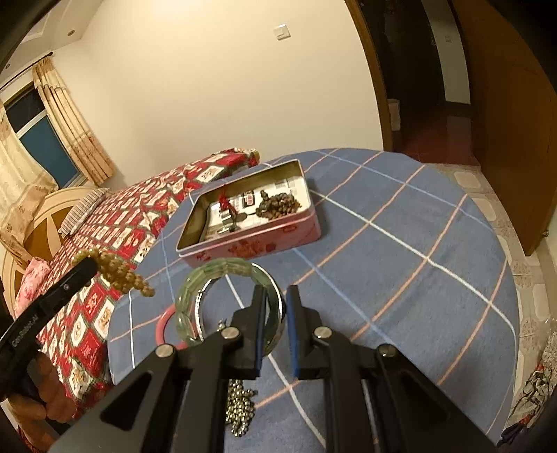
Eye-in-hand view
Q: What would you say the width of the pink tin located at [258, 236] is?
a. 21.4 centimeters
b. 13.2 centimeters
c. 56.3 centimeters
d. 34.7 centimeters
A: a. 21.4 centimeters
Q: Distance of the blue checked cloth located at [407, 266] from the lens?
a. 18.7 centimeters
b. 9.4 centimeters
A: a. 18.7 centimeters
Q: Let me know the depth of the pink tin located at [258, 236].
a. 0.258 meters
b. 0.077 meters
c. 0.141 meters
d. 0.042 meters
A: a. 0.258 meters
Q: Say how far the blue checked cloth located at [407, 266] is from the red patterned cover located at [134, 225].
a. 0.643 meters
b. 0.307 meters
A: a. 0.643 meters
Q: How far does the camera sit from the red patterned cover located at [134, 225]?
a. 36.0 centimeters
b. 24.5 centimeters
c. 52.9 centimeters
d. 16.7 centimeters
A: c. 52.9 centimeters
